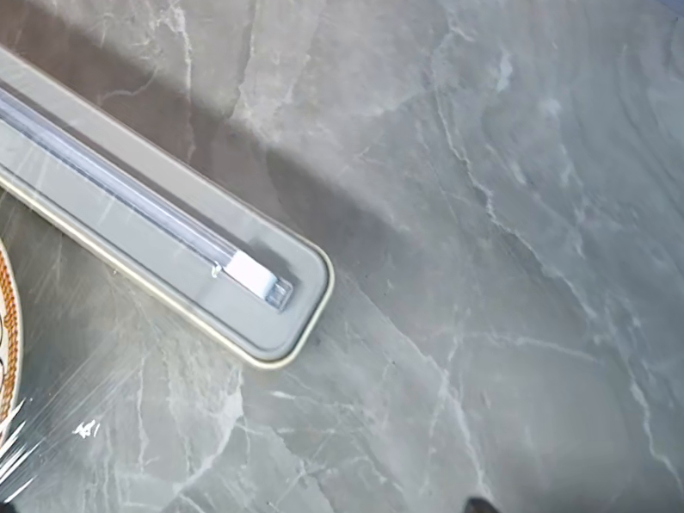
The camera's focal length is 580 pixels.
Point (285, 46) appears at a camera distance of 33.9 centimeters.
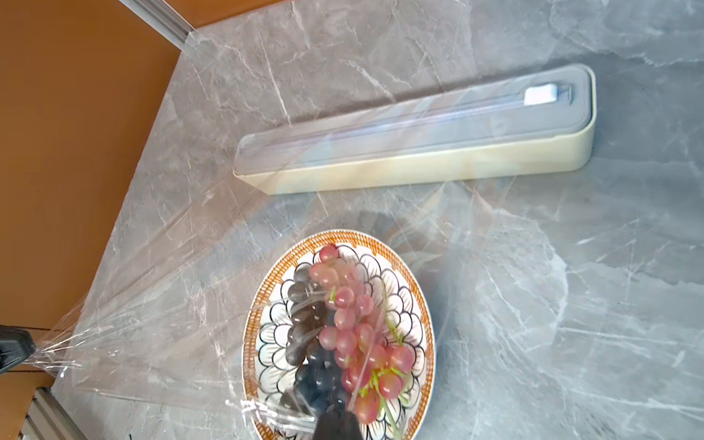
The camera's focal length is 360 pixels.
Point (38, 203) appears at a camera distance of 61.1 centimeters.
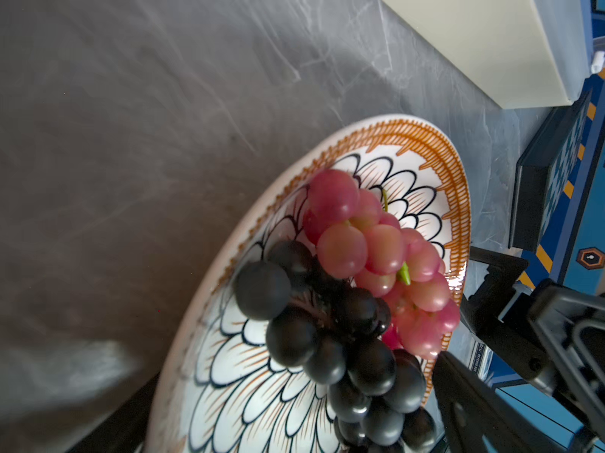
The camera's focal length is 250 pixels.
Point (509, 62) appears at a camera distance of 16.5 centimeters.
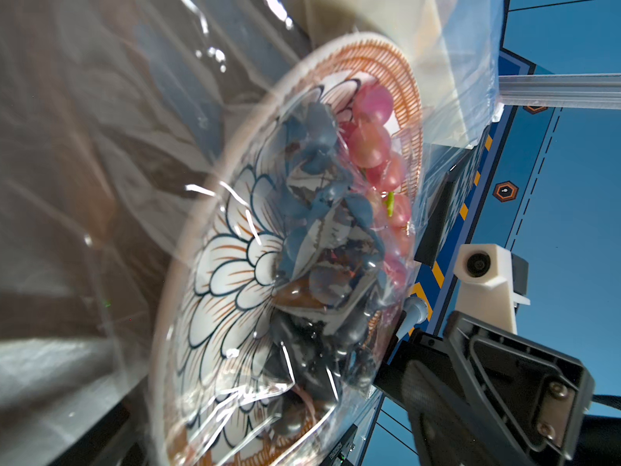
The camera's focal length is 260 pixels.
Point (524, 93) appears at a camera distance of 62.4 centimeters.
